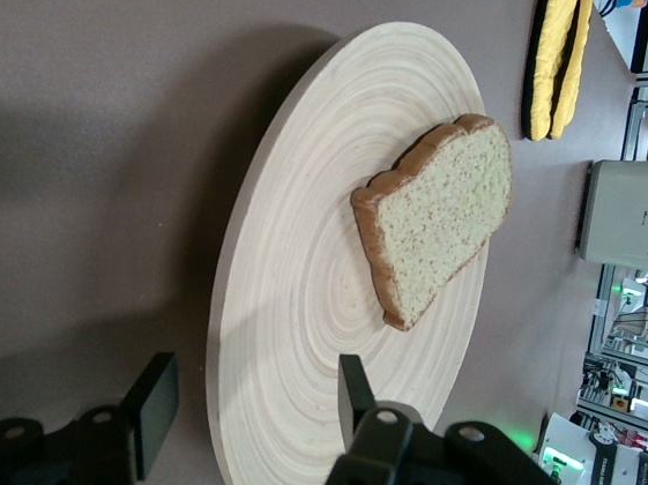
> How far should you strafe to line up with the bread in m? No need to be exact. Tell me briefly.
0.12 m right, roughly.
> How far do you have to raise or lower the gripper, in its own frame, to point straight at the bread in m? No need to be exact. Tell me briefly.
Roughly 0.05 m up.
